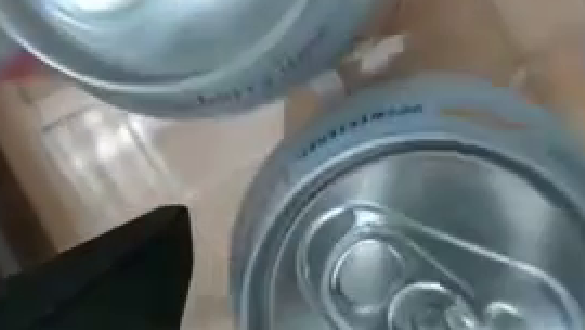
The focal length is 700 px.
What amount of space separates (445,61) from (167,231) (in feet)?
0.439

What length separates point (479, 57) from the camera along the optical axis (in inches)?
8.22

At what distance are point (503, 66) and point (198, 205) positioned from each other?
0.108 m

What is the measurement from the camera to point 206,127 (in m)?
0.228

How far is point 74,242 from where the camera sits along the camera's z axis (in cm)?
24.6

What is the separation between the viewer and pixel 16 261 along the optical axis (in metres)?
0.236

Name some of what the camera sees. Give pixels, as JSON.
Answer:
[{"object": "upright can", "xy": [417, 211]}]

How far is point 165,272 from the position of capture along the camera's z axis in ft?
0.330

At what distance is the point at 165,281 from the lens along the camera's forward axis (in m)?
0.101

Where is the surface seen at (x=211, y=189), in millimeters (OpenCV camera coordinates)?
(-26, 8, 232)

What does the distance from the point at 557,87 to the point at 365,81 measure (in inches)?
2.32

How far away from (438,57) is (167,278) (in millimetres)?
135

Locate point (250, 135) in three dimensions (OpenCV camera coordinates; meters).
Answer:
(-0.013, -0.010, 0.226)

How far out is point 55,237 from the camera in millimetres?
246

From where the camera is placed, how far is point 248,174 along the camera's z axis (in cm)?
22.9
